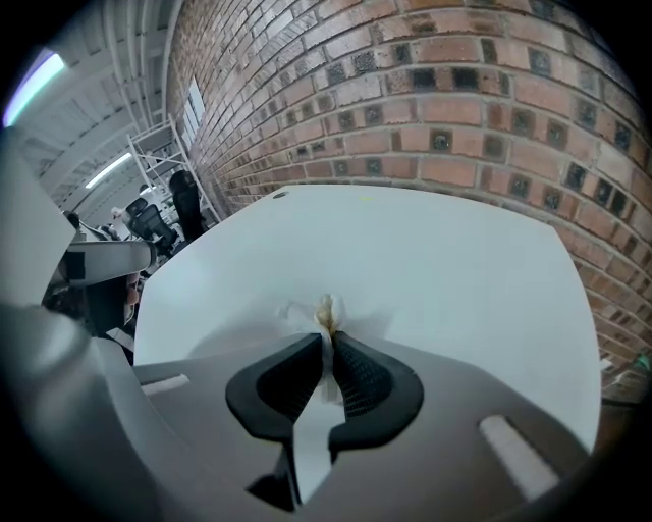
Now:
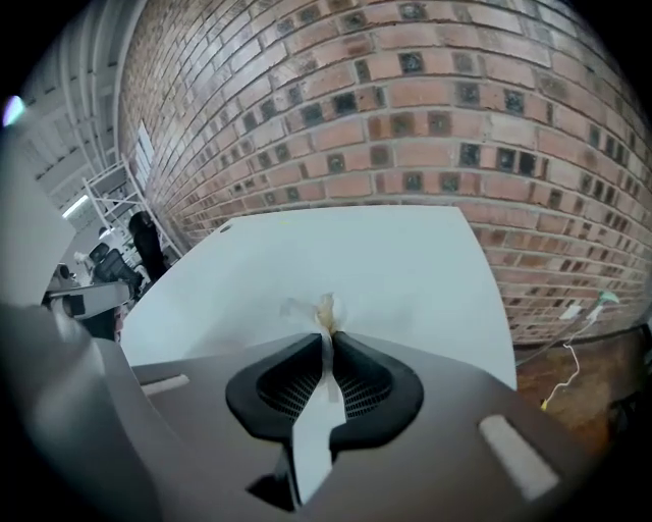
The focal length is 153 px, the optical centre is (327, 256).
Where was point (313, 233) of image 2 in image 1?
[412, 217]
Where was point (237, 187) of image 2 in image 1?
[301, 150]
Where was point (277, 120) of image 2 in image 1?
[374, 77]
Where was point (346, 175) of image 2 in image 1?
[450, 158]
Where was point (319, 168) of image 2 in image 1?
[418, 142]
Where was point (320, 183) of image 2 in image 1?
[413, 159]
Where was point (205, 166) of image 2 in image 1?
[264, 124]
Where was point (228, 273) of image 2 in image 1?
[295, 246]
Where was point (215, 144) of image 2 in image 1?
[283, 98]
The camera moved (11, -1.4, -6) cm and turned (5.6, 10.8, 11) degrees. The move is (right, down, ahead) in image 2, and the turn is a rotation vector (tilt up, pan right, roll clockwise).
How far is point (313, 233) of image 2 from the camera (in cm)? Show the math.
Same point in image 1: (412, 217)
Lens distortion: too large to triangulate
Estimated depth ≈ 31.5 cm
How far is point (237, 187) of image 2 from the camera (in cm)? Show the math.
Same point in image 1: (301, 150)
Lens distortion: too large to triangulate
Estimated depth ≈ 50.0 cm
